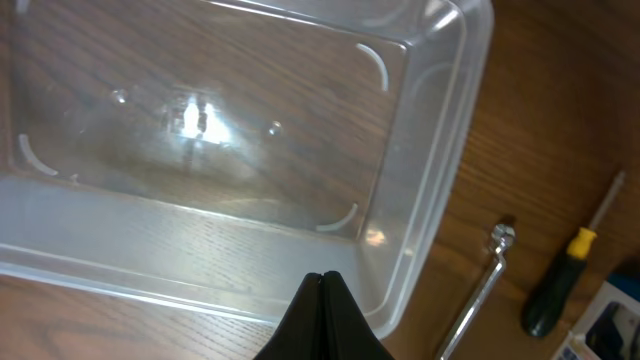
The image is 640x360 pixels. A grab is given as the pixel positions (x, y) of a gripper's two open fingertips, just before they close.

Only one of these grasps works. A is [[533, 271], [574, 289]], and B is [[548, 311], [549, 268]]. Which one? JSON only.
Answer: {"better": "A", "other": "too_narrow"}

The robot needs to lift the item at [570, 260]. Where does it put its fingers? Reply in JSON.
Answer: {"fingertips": [[531, 268], [579, 286]]}

